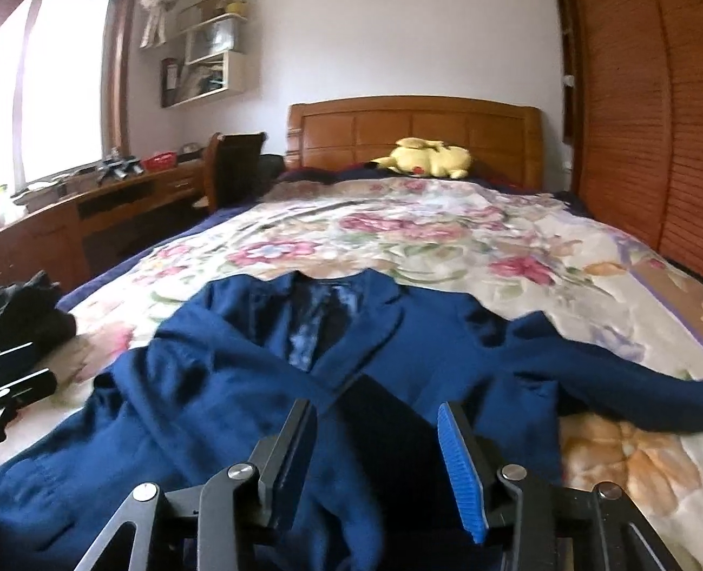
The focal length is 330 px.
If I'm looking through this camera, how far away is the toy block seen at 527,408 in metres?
I can't find the toy block in this picture.
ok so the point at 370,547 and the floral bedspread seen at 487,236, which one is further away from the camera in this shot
It would be the floral bedspread seen at 487,236.
